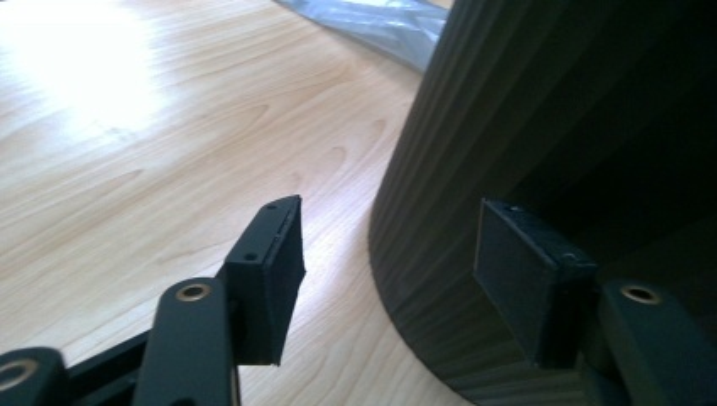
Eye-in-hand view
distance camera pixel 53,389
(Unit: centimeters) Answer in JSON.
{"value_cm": 5.2}
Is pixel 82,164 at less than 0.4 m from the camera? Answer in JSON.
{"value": true}
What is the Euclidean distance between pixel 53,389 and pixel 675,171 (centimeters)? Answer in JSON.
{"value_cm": 11.8}
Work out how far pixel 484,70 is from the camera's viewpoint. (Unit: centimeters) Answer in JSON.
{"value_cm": 10.9}
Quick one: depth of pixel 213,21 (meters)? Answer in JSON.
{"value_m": 0.313}
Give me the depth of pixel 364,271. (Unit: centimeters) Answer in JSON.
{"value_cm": 21.9}
